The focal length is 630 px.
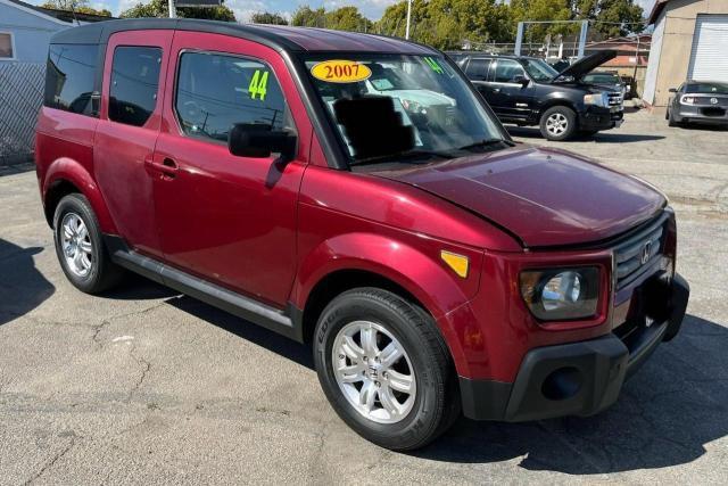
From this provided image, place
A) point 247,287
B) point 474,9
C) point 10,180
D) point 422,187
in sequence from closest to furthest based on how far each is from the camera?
point 422,187 < point 247,287 < point 10,180 < point 474,9

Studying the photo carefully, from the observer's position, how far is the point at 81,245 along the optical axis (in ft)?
15.7

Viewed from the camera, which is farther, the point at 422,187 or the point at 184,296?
the point at 184,296

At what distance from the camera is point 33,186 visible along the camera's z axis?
30.2 feet

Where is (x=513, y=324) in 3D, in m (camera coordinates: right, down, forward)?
(0.59, 0.32, 2.50)

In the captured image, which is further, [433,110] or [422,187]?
[433,110]

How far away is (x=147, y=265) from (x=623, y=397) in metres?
3.02

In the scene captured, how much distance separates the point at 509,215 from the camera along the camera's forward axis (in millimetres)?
2658

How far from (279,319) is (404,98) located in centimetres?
140

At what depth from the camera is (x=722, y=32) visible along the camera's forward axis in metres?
22.7

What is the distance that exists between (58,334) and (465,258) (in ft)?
10.0

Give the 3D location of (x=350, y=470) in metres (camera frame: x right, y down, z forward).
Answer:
(-0.06, 1.03, 2.86)

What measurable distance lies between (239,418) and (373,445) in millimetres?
734

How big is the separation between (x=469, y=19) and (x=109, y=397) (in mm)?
73876

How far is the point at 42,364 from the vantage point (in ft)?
12.6

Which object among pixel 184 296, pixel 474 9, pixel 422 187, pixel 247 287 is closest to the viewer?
pixel 422 187

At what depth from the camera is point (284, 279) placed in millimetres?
3287

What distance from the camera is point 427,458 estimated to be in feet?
9.72

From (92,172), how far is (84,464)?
223cm

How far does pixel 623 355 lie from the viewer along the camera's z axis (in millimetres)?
2619

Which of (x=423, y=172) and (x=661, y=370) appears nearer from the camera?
(x=423, y=172)

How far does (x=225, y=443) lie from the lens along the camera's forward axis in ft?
10.0

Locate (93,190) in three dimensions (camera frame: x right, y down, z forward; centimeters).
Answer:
(-189, -37, 441)
